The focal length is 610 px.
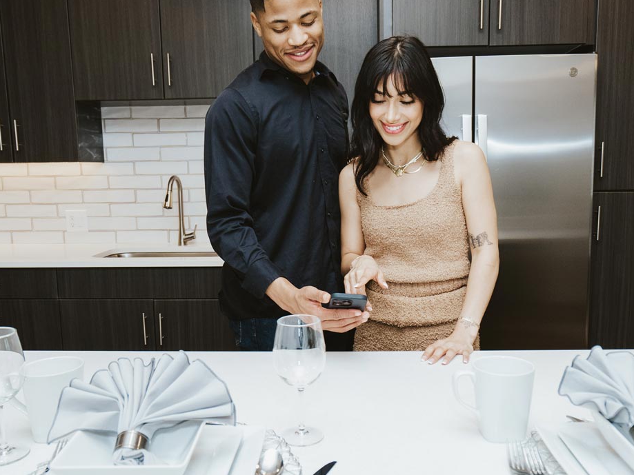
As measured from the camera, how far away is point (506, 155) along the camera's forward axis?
8.97ft

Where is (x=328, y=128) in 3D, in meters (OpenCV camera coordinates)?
(0.04, -0.33, 1.87)

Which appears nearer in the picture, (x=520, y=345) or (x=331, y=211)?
(x=331, y=211)

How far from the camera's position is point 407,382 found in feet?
4.05

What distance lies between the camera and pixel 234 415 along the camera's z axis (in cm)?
89

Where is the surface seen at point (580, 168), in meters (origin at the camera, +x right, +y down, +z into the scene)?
(1.19, -0.31, 2.73)

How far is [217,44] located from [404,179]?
1758 millimetres

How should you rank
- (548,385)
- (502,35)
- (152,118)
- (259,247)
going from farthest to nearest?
(152,118) → (502,35) → (259,247) → (548,385)

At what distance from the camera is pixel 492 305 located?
2813mm

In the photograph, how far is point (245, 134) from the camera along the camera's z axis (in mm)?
1764

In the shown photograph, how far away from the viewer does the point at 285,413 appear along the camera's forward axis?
1099 mm

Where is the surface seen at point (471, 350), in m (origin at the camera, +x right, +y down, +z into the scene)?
(0.37, 0.27, 1.44)

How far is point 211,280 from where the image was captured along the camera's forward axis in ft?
9.82

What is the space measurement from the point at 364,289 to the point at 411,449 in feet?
2.25

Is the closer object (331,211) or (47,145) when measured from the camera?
(331,211)

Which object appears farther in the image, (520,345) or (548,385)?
(520,345)

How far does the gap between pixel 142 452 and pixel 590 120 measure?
2535 mm

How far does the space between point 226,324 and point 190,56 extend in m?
1.36

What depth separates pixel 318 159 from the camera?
1.85 metres

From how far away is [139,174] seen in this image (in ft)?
11.6

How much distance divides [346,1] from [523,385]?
2525 mm

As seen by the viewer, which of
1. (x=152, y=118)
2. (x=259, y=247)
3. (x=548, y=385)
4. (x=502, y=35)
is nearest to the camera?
(x=548, y=385)

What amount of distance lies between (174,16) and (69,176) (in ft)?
3.73
